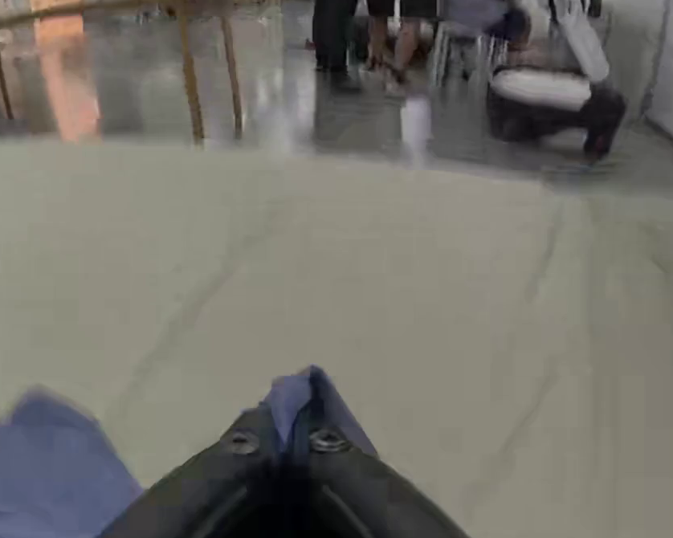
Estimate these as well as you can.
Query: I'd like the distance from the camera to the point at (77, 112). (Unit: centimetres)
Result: about 272.1cm
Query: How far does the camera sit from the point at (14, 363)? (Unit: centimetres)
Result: about 41.5cm
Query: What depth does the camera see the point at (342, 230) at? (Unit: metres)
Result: about 0.656m
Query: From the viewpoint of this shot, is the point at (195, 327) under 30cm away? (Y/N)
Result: N
